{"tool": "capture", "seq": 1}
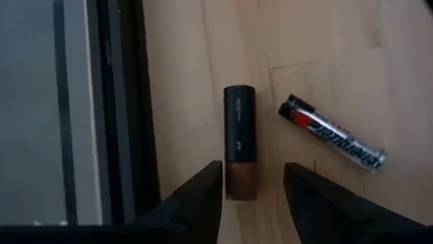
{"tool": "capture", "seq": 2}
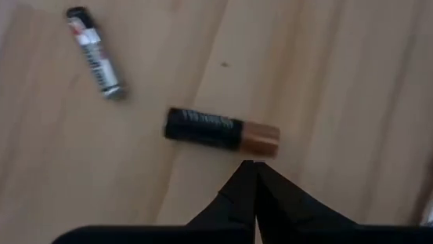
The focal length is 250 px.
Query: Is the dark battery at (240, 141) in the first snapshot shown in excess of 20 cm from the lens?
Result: No.
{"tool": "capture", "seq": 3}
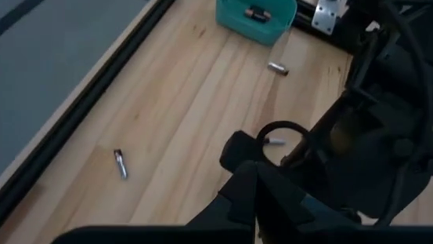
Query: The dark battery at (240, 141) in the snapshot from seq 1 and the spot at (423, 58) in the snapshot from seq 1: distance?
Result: 7.5 cm.
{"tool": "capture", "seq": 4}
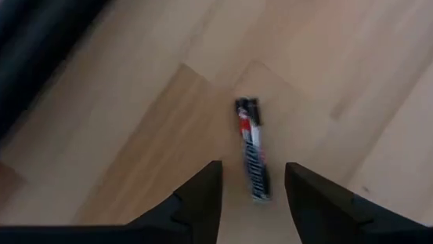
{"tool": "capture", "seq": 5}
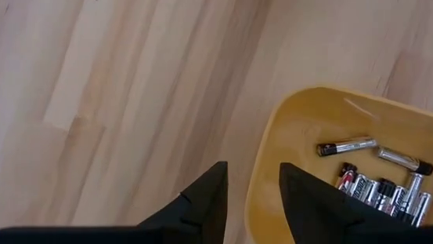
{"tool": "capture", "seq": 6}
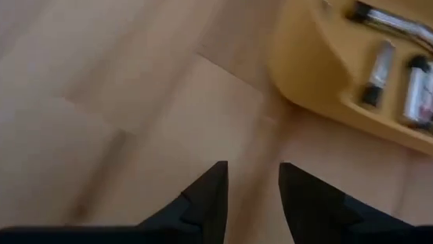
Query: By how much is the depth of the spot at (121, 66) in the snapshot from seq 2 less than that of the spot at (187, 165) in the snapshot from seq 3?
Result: 26.3 cm.
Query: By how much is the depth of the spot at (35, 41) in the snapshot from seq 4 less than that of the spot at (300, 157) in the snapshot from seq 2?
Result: 2.2 cm.
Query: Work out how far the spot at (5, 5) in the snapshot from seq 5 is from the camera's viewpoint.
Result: 21.2 cm.
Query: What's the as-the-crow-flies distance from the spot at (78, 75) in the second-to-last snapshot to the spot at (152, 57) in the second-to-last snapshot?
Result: 6.1 cm.
